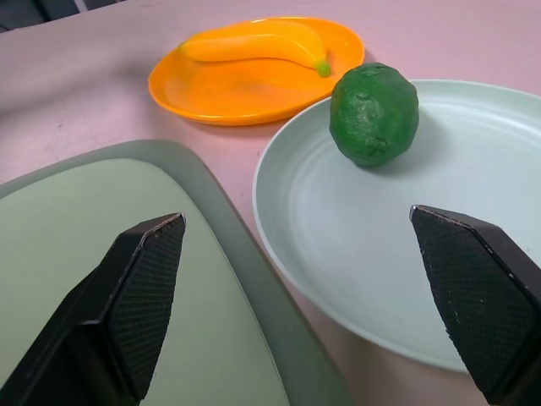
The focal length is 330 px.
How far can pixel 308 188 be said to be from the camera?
0.209 meters

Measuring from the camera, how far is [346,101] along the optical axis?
197 millimetres

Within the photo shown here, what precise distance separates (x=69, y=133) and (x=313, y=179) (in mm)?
242

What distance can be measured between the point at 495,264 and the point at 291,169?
0.515 feet

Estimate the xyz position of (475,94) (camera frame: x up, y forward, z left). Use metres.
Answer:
(0.076, 0.232, -0.147)

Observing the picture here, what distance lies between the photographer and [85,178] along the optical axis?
0.825 ft

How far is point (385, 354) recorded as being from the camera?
13.9 centimetres

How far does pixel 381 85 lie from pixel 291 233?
10.0 centimetres

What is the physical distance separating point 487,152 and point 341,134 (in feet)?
0.315

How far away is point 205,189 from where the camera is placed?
22.3 centimetres

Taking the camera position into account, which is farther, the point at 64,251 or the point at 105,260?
the point at 64,251

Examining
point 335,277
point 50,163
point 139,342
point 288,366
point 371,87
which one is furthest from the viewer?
point 50,163

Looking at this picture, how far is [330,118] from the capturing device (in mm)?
213

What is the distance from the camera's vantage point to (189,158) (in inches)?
9.79

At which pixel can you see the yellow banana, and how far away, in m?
[254,44], 0.352 m

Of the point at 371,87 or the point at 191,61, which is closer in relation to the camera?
the point at 371,87

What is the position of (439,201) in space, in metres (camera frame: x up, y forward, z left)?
(0.001, 0.190, -0.099)

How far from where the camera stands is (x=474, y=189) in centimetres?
19.3
